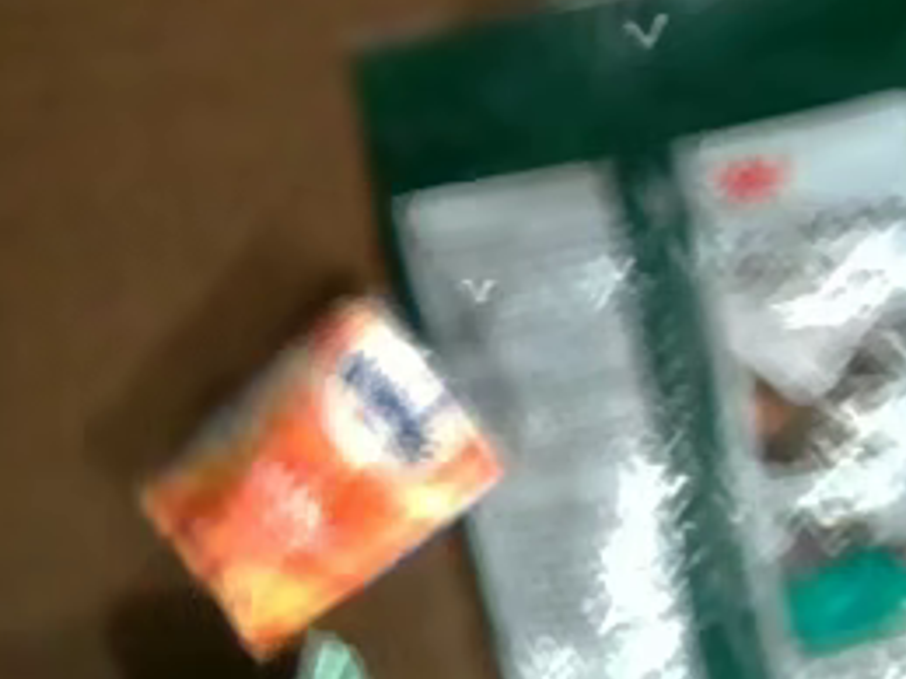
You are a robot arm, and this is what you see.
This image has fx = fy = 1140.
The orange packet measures 7.0 cm across.
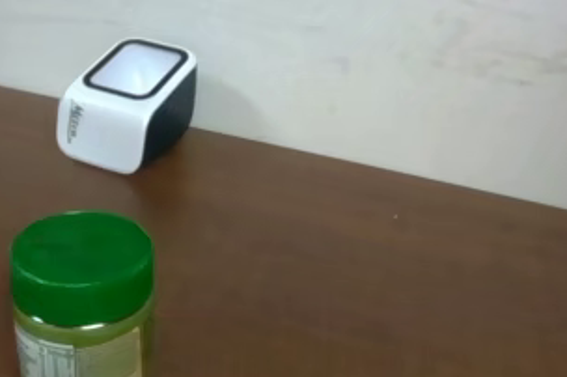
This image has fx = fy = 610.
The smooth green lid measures 6.1 cm across.
